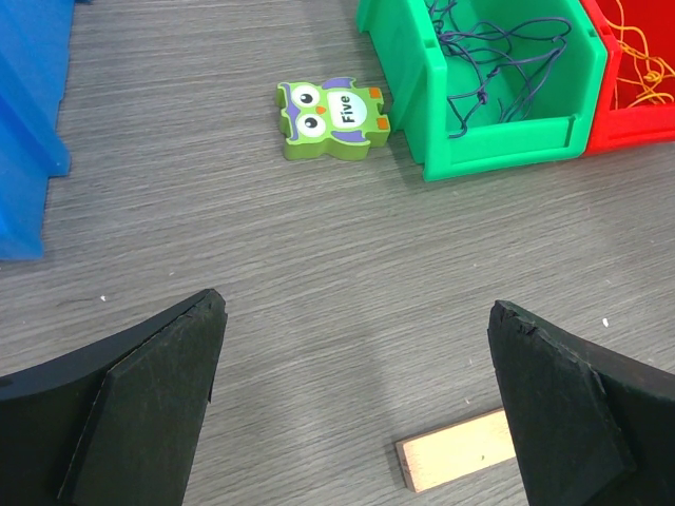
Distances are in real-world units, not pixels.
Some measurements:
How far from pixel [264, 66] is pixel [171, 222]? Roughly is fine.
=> 13 centimetres
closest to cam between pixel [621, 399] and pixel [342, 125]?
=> Pixel [621, 399]
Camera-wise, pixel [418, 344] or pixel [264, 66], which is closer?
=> Pixel [418, 344]
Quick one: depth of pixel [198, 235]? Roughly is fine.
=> 27 centimetres
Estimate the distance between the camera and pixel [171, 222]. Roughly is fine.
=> 27 centimetres
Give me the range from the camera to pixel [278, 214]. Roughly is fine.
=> 28 centimetres
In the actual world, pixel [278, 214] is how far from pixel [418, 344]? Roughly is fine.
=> 12 centimetres
